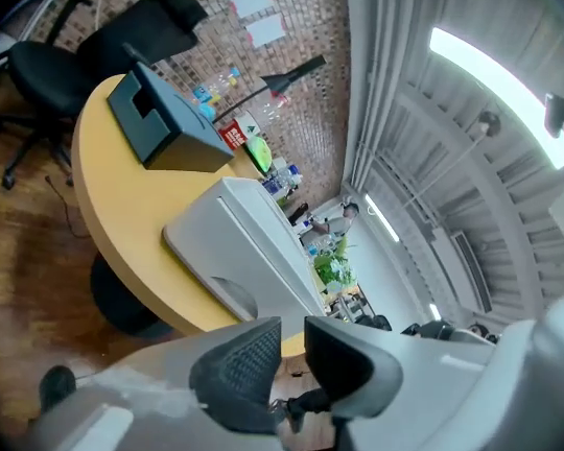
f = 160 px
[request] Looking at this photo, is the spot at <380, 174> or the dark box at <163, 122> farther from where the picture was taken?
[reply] I'd go with the spot at <380, 174>.
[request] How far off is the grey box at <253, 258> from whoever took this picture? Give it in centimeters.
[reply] Looks like 13.0 cm.
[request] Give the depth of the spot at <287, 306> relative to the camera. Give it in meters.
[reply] Estimated at 0.146 m.
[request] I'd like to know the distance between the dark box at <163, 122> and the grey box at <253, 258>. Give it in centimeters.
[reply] Somewhere around 17.4 cm.
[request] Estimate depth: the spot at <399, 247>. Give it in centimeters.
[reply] About 313.4 cm from the camera.
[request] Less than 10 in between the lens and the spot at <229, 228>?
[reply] yes
